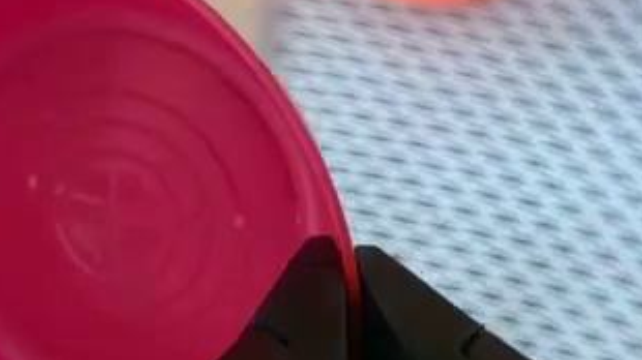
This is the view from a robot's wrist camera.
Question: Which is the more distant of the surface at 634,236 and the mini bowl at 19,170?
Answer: The surface at 634,236, I'd say.

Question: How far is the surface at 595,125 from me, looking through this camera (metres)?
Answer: About 0.271m.

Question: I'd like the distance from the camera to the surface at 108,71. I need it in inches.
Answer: Somewhere near 5.3in.

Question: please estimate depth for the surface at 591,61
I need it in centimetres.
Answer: Somewhere near 27.2cm.

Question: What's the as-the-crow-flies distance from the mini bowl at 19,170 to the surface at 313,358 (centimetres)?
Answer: About 10.2cm.

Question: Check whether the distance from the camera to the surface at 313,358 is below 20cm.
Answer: Yep.

